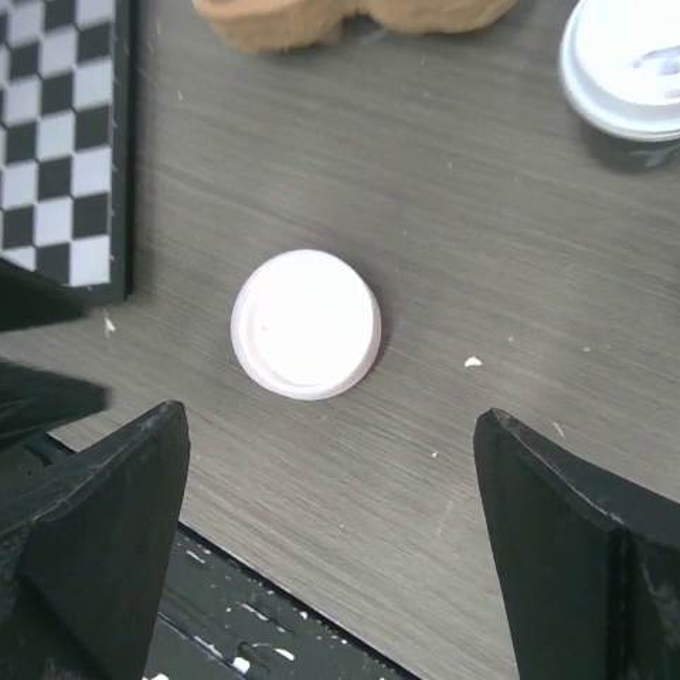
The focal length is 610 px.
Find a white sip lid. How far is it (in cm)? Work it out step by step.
Pixel: (306, 325)
Opposite edges: (240, 292), (374, 359)
Apparent size = √((374 − 240)² + (359 − 292)²) = 150 px
Actual size ≈ 9.8 cm
Depth = focal length × actual size ÷ apparent size = 610 × 9.8 ÷ 150 = 39.9 cm
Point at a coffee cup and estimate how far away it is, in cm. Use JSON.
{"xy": [665, 63], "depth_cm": 27.2}
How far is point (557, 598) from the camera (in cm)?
9.5
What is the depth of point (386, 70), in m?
0.426
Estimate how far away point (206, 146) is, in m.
0.466
